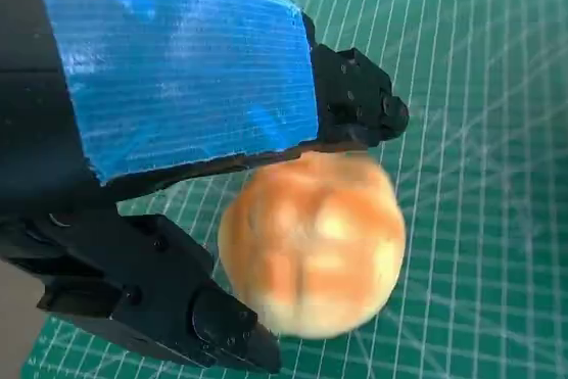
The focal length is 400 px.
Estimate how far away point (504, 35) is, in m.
0.22
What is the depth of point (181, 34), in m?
0.06
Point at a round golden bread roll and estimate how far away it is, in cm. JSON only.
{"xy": [310, 245], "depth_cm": 13.3}
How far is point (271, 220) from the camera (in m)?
0.14
